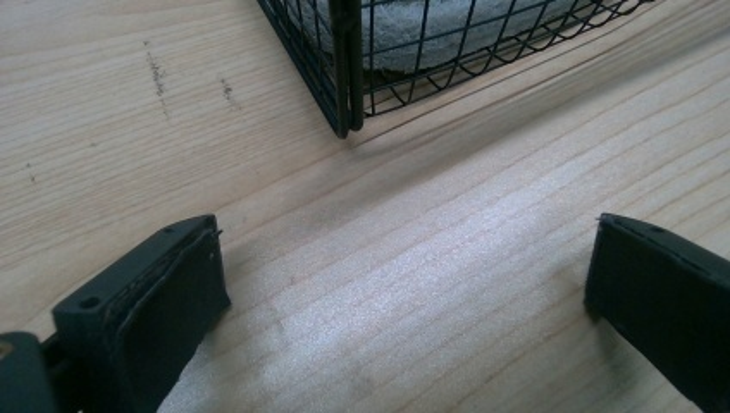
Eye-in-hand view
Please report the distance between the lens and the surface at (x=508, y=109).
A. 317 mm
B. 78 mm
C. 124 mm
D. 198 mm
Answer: C. 124 mm
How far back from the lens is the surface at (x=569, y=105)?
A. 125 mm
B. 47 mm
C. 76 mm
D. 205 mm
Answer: A. 125 mm
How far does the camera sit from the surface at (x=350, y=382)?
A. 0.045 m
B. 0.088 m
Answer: B. 0.088 m
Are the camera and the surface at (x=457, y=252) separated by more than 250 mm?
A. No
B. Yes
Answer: A. No
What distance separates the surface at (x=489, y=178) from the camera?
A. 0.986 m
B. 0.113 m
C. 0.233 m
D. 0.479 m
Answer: B. 0.113 m
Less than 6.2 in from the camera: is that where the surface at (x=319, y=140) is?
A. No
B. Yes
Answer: B. Yes
